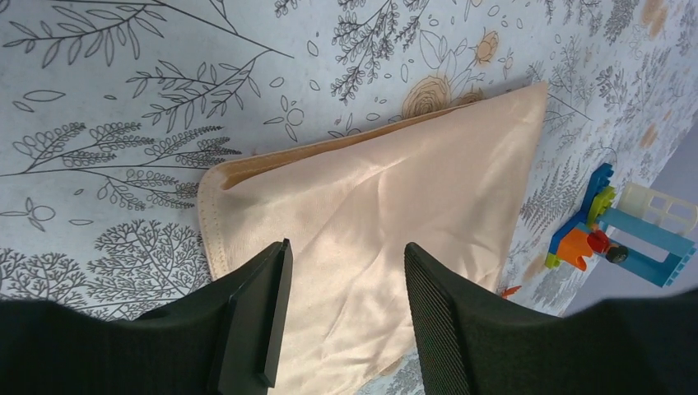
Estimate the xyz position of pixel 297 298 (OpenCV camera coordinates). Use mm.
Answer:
(-31, 57, 208)

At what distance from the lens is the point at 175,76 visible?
0.122 metres

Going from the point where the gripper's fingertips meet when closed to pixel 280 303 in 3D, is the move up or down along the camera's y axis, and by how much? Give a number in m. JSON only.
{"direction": "down", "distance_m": 0.019}

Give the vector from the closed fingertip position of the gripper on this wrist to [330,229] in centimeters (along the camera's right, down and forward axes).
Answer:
(-0.9, -0.3, 4.7)

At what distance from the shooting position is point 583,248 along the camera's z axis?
1.437 ft

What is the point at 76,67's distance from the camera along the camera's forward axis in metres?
0.105

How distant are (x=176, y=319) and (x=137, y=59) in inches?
3.56

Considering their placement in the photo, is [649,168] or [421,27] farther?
[649,168]

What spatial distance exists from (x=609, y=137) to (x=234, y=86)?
45.0 centimetres

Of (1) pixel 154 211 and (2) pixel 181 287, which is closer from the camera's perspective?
(1) pixel 154 211

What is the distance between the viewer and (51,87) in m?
0.104

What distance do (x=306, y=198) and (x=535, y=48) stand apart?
19.4 centimetres

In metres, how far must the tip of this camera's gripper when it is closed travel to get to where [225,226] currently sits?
0.054

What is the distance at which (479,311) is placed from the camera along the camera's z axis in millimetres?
74

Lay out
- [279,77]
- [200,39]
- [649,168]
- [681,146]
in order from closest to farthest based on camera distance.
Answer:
1. [200,39]
2. [279,77]
3. [649,168]
4. [681,146]

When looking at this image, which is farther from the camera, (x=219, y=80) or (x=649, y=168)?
(x=649, y=168)

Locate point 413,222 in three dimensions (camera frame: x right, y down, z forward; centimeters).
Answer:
(4.3, 1.5, 24.3)

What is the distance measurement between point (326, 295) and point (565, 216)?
376 mm

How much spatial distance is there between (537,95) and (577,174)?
206 mm

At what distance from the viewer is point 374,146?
186 millimetres

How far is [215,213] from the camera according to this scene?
152 millimetres

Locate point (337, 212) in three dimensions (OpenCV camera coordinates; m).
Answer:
(-0.007, 0.006, 0.193)

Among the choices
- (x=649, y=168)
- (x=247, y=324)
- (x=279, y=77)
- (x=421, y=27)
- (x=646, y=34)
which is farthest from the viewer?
(x=649, y=168)

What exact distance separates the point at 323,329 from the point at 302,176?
0.124m

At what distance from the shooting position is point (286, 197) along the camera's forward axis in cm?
16.5

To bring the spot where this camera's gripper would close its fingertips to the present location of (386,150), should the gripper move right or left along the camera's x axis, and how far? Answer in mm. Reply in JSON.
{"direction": "right", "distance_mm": 21}

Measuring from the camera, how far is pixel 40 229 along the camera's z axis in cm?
11.9
